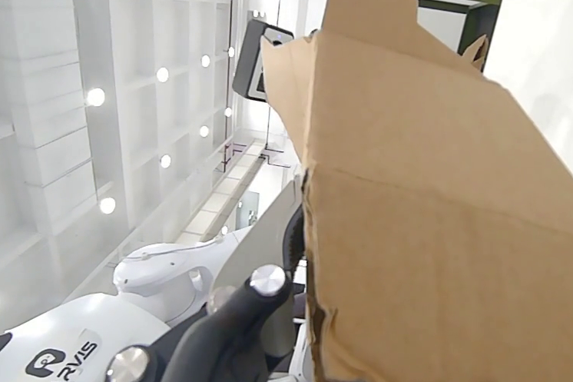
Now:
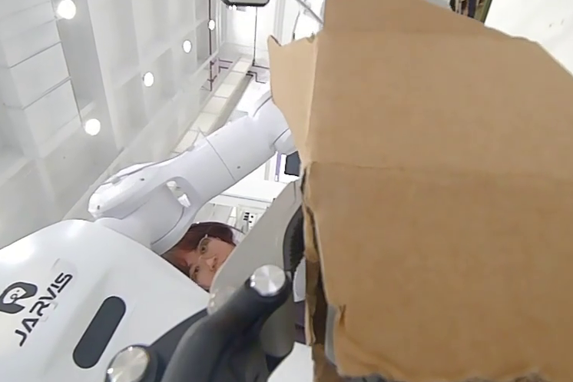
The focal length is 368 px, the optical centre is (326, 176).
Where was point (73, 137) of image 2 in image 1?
[87, 215]
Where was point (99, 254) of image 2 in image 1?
[121, 326]
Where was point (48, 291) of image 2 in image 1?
[74, 358]
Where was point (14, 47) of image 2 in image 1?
[42, 130]
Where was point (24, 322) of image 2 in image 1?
out of view
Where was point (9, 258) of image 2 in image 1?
[40, 327]
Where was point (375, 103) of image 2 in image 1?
moved
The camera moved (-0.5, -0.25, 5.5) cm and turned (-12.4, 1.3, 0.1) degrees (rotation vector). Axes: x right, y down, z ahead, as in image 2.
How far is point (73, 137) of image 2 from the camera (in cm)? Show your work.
In image 1: (87, 215)
Lens distortion: small
Without the rotation = (87, 215) rotated by (12.4, -1.3, -0.1) degrees = (75, 135)
Shift in x = 75 − 73 = 2 px, too small to triangulate
Depth by eye ≈ 452.1 cm
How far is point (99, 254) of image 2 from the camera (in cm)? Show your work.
In image 1: (121, 326)
Lens distortion: small
Without the rotation = (121, 326) rotated by (12.4, -1.3, -0.1) degrees = (123, 241)
Shift in x = 123 − 99 = 24 px
Pixels from centre = 123 − 326 = -203 px
Depth = (focal length × move right − pixels from centre × move ahead) / shift = (368 × (-0.5) − (-203) × 5.5) / 24 = (-184 − (-1116.5)) / 24 = 932.5 / 24 = 38.9 cm
